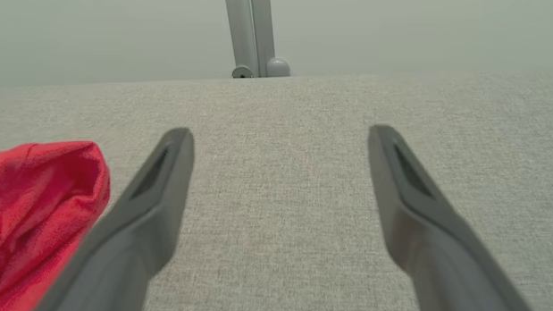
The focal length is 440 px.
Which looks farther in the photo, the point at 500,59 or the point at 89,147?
the point at 500,59

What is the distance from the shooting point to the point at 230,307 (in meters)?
0.227

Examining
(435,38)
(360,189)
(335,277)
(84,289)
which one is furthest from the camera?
(435,38)

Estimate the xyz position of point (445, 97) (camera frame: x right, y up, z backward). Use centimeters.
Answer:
(14.3, 4.9, -37.2)

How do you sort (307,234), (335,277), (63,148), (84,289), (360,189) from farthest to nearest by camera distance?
1. (360,189)
2. (307,234)
3. (335,277)
4. (63,148)
5. (84,289)

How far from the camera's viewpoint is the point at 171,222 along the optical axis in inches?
3.53

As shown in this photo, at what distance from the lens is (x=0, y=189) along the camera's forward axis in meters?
0.182

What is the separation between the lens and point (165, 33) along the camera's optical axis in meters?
0.719

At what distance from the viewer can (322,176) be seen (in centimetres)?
29.6

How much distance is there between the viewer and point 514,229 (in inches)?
10.01

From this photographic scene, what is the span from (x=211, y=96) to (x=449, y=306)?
354 millimetres

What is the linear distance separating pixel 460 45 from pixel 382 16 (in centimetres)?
13.4

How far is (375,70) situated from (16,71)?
0.655 meters

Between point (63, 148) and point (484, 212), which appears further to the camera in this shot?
point (484, 212)

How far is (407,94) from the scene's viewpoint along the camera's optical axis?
0.381m

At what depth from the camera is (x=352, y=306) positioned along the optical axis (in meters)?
0.224

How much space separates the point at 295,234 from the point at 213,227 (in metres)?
0.049

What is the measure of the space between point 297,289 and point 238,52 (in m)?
0.561

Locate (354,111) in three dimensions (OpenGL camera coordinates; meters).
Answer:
(0.064, 0.036, -0.363)

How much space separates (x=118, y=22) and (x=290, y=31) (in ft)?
0.954

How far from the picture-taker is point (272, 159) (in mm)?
316

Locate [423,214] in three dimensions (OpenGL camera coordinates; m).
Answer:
(0.027, -0.011, -0.084)

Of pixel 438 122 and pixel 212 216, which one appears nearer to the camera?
pixel 212 216
